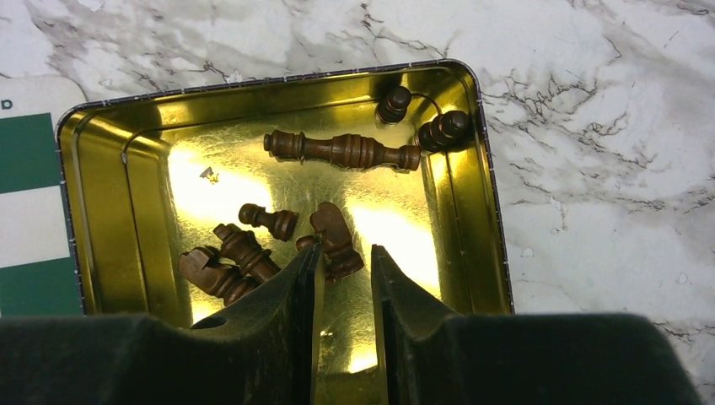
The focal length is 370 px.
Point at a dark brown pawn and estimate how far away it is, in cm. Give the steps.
Location: (440, 132)
Endpoints: (435, 118), (451, 144)
Apparent size = √((451 - 435)² + (144 - 118)²) = 31 px
Actual size ≈ 1.5 cm
Depth = focal length × actual size / apparent size = 370 × 1.5 / 31 = 17.9 cm
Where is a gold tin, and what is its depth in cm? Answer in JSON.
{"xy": [142, 143], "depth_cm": 18.3}
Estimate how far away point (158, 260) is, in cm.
18.5
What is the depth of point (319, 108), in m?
0.199
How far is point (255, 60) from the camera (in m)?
0.198
